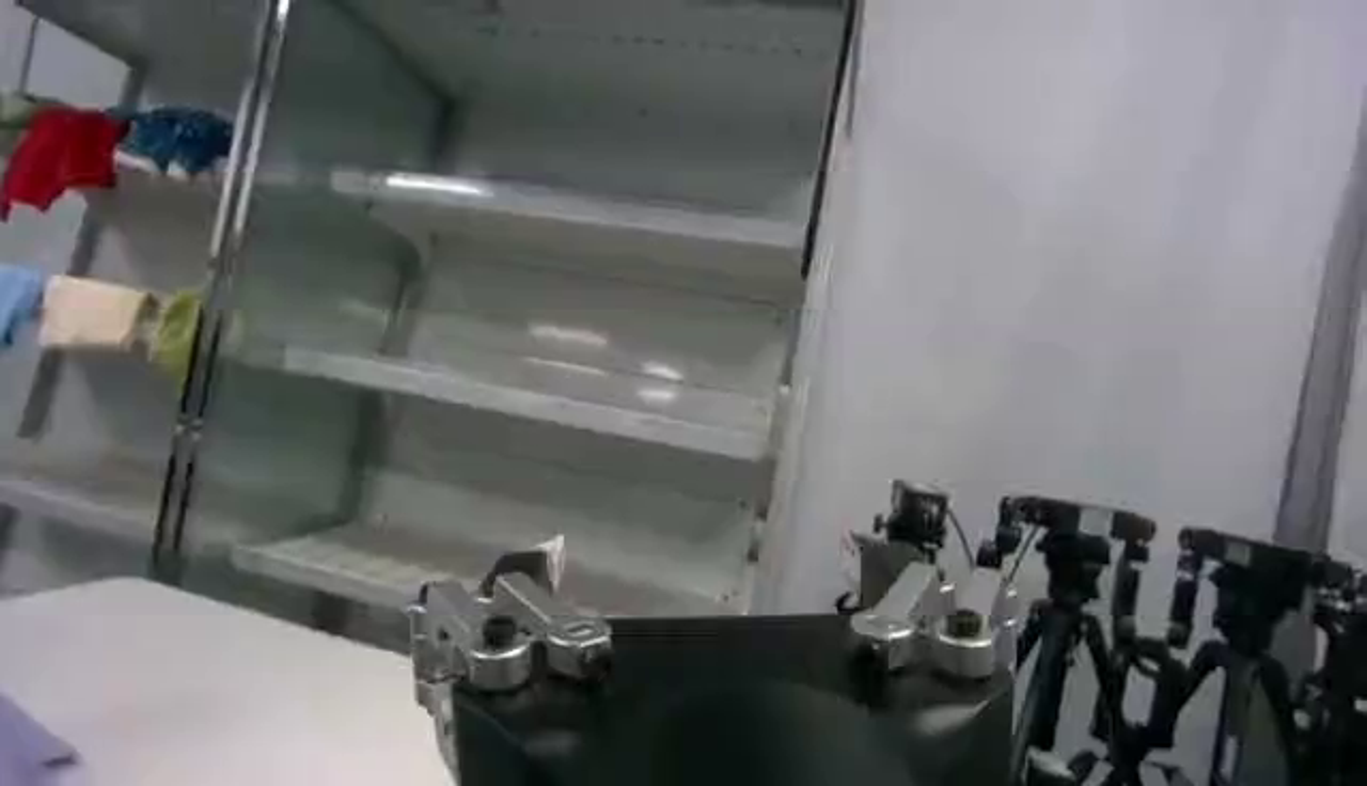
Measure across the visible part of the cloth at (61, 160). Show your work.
Actual size ~ 17.4 cm
Endpoints: (61, 107), (61, 195)
Size in the image = 195 - 107 = 88 px
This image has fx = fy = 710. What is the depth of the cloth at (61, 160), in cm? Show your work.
Distance = focal length * actual size / size in the image = 710 * 17.4 / 88 = 140.4 cm
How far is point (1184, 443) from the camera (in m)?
1.524
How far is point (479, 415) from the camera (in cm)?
158.5
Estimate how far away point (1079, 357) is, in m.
1.556
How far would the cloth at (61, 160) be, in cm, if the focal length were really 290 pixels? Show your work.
Distance = focal length * actual size / size in the image = 290 * 17.4 / 88 = 57.3 cm
